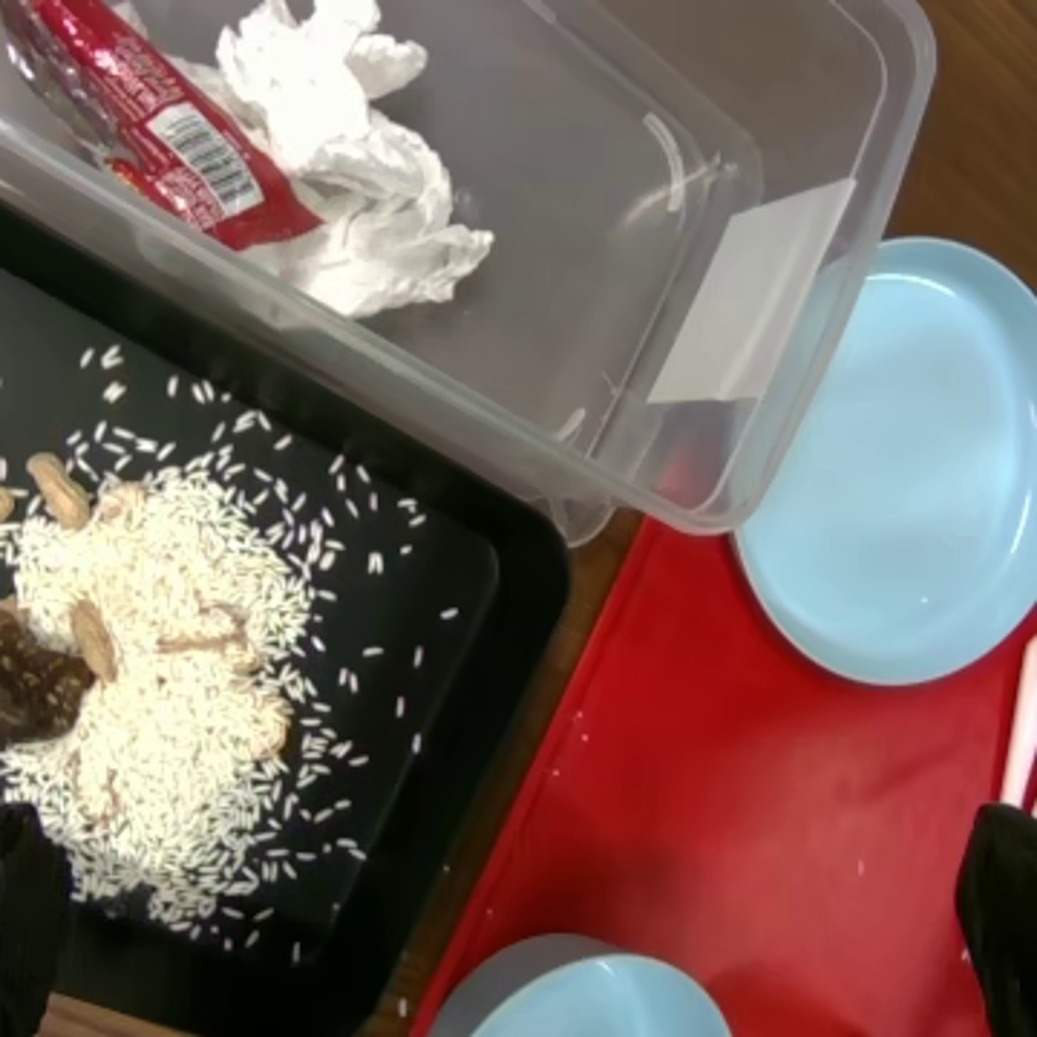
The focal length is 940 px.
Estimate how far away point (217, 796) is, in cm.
30.5
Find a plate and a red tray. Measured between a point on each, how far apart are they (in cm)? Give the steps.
Plate: pixel (905, 531), depth ≈ 41.3 cm
Red tray: pixel (733, 836), depth ≈ 38.6 cm
Difference in the image plane ≈ 15.1 cm
Depth difference = 41.3 - 38.6 = 2.7 cm
Distance = √(difference in the image plane² + depth difference²) = √(15.1² + 2.7²) = 15.3 cm
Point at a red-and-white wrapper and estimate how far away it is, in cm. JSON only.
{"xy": [139, 113], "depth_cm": 24.5}
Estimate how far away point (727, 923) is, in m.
0.386
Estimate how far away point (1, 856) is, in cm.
8.4
